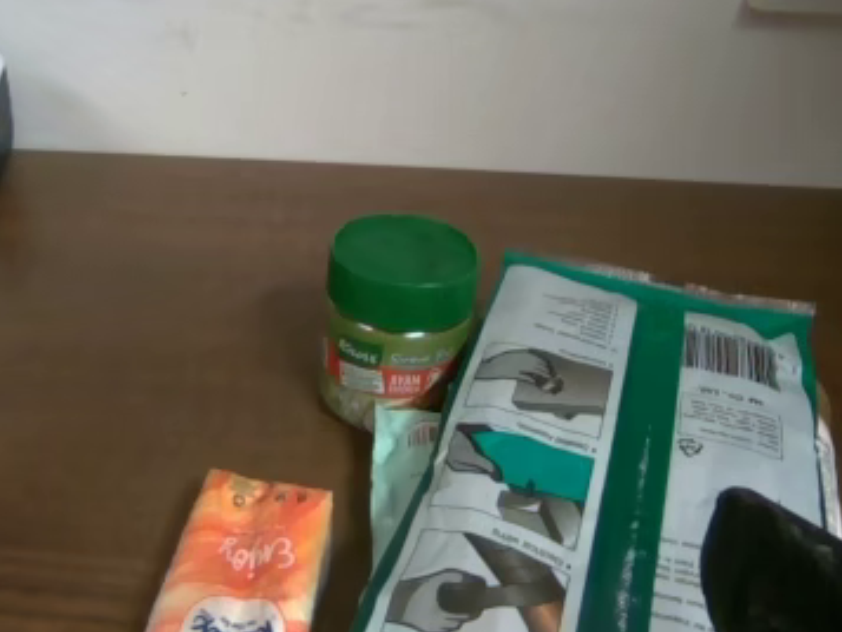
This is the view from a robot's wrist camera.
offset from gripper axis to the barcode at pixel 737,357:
17.6 centimeters right and 10.0 centimeters down.
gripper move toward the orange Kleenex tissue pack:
2.4 centimeters left, 13.3 centimeters down and 10.2 centimeters forward.
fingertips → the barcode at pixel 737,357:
28.2 centimeters.
